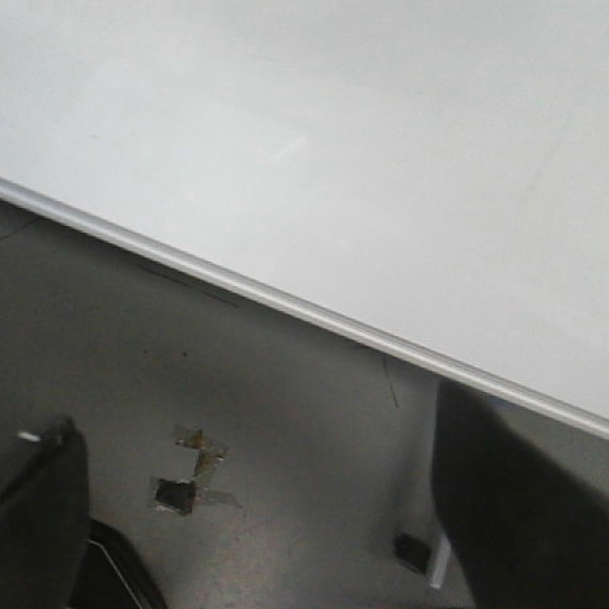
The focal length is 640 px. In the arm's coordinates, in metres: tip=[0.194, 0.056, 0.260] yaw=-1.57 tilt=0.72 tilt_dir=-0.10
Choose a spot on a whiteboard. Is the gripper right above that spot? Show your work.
Whiteboard: at (426, 170)
Spot straight below the gripper: (212, 513)
Error right in the picture ≈ 0.115 m
Error up in the picture ≈ 0.179 m
Picture right, in the arm's axes = (cos(yaw), sin(yaw)) = (cos(-1.57), sin(-1.57)) = (0.001, -1.000)
Picture up, in the arm's axes = (-sin(yaw), cos(yaw)) = (1.000, 0.001)
Move = error right * picture right + error up * picture up = 0.115 * (0.001, -1.000) + 0.179 * (1.000, 0.001) = (0.179, -0.115) m
New position = tip + move = (0.194, 0.056) + (0.179, -0.115) = (0.373, -0.059) m
Length of the move = sqrt(0.179^2 + (-0.115)^2) = 0.213 m
Lined up (within 0.02 m)? 0.213 >= 0.02, so no
